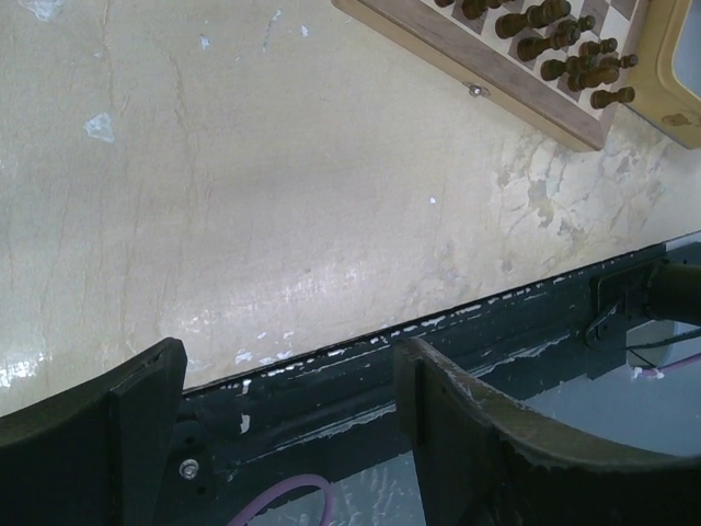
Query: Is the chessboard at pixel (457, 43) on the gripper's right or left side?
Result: Right, judging by the image.
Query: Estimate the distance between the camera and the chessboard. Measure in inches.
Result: I'd estimate 13.8 in.
